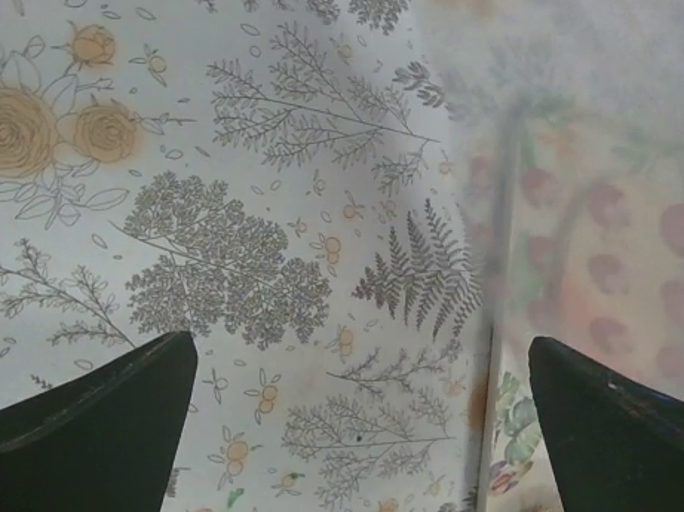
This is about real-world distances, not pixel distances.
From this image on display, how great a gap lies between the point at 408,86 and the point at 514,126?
109mm

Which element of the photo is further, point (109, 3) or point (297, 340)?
point (297, 340)

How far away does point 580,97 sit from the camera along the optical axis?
0.50m

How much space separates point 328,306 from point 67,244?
15.2 cm

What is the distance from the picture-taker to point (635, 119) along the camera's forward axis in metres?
0.56

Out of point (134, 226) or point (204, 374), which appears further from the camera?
point (204, 374)

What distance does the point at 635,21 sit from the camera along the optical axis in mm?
548

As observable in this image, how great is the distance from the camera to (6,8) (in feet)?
0.84

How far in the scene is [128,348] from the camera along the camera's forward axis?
11.48 inches

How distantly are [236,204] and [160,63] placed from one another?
3.12 inches

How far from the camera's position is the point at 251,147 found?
32.5 cm

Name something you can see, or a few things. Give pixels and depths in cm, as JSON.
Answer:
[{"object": "bag", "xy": [615, 141], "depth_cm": 52.8}]

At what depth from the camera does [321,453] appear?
363mm

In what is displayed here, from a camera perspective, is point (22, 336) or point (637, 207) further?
point (637, 207)

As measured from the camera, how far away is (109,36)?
279 millimetres

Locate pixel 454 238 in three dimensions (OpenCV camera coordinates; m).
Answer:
(0.082, -0.013, 0.421)

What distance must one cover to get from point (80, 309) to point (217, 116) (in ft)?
0.39

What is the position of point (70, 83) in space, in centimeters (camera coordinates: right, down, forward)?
(-12.3, -7.8, 27.1)
